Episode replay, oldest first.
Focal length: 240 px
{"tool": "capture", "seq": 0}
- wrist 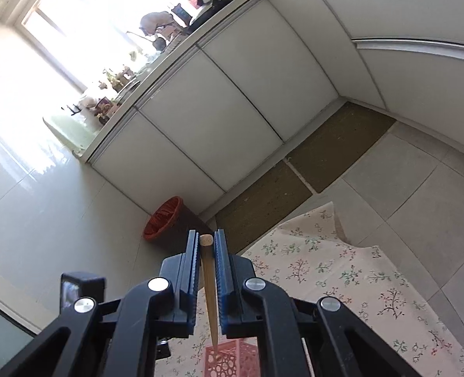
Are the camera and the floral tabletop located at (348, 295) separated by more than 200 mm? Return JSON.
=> {"result": true}
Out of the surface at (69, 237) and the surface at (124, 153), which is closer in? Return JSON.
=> {"result": "surface at (69, 237)"}
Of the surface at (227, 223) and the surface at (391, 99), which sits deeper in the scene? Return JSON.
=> {"result": "surface at (227, 223)"}
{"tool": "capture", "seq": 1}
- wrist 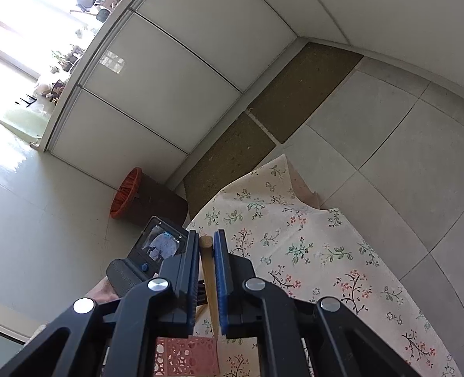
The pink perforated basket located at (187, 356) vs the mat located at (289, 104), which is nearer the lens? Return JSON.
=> {"result": "pink perforated basket"}
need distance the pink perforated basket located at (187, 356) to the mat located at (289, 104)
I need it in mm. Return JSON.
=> {"result_mm": 901}
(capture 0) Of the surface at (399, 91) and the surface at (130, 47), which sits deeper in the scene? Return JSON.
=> {"result": "surface at (130, 47)"}
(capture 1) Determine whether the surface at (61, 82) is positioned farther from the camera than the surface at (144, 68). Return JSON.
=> {"result": true}
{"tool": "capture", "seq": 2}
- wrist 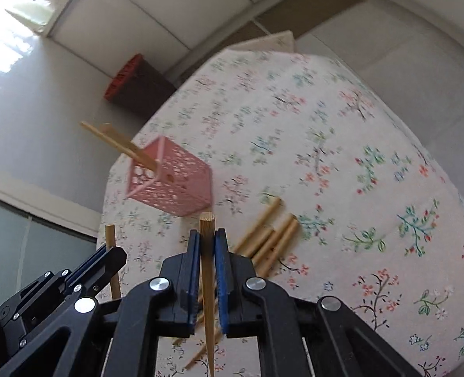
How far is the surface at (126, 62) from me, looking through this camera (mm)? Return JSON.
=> {"result_mm": 1017}
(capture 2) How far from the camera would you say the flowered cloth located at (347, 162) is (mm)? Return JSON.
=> {"result_mm": 239}
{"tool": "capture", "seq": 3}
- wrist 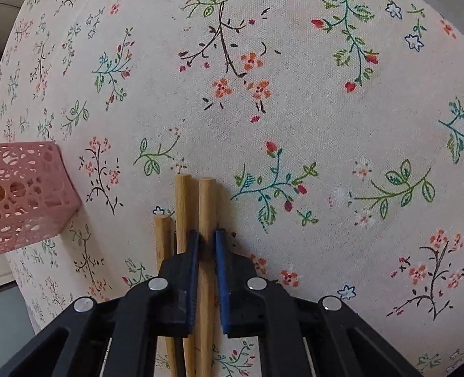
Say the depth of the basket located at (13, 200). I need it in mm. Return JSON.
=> {"result_mm": 112}
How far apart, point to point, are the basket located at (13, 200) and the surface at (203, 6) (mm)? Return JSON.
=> {"result_mm": 174}
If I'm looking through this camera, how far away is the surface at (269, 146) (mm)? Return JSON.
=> {"result_mm": 108}
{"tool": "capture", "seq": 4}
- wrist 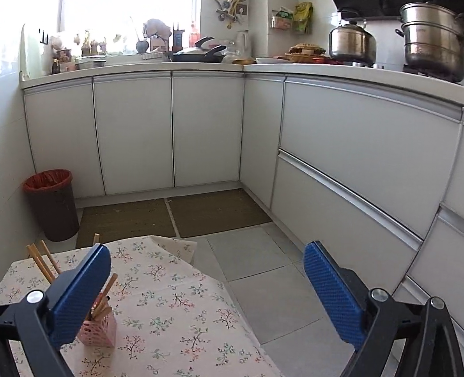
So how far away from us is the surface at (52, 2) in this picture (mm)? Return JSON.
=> {"result_mm": 905}
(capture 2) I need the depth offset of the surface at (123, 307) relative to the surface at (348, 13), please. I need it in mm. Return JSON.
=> {"result_mm": -572}
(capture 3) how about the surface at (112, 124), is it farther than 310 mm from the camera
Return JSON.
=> {"result": false}
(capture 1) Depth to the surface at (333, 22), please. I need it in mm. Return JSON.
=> {"result_mm": 601}
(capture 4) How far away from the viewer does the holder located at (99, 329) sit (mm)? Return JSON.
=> {"result_mm": 312}
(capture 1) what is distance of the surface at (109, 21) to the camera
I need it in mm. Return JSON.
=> {"result_mm": 693}
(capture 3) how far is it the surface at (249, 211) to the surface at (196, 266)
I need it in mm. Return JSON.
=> {"result_mm": 38}
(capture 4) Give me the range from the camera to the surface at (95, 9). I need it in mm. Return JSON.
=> {"result_mm": 1192}
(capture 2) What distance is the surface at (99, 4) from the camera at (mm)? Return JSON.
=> {"result_mm": 713}
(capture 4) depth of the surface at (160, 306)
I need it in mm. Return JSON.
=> {"result_mm": 459}
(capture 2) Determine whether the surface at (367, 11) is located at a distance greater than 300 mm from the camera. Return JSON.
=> {"result": true}
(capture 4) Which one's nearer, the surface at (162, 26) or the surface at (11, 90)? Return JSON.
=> {"result": "surface at (11, 90)"}
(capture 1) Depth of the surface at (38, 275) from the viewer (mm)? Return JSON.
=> {"result_mm": 568}
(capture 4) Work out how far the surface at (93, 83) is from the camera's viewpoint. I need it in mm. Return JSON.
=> {"result_mm": 937}
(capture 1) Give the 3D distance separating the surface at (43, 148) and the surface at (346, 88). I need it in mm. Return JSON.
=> {"result_mm": 1351}
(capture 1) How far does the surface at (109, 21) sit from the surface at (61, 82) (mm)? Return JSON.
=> {"result_mm": 837}
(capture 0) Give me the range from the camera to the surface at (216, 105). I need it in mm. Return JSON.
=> {"result_mm": 1050}
